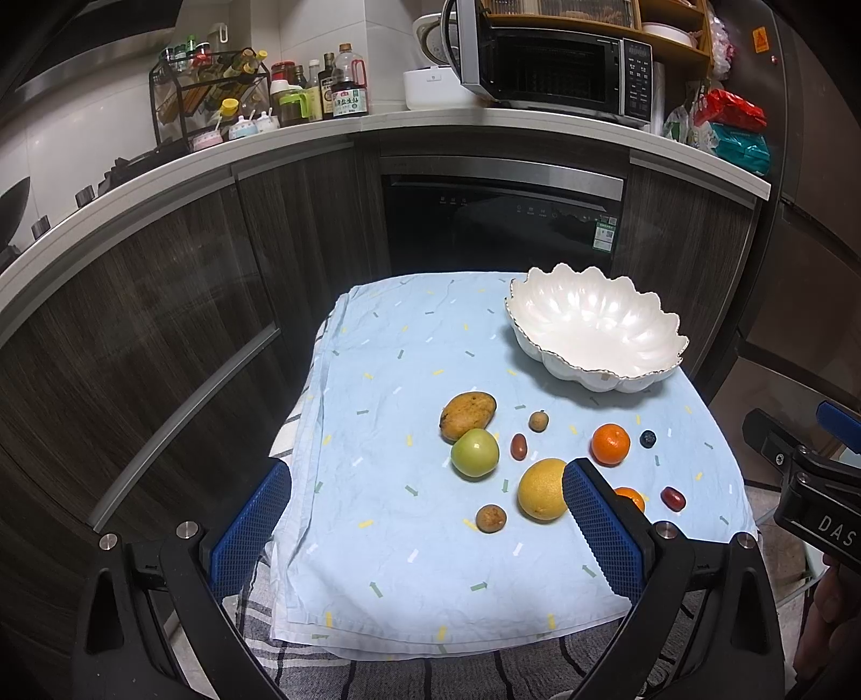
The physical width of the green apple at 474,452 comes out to 4.8 cm.
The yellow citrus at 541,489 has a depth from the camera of 26.1 cm.
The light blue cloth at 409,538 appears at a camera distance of 27.6 cm.
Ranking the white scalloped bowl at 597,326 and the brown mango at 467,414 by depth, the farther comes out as the white scalloped bowl.
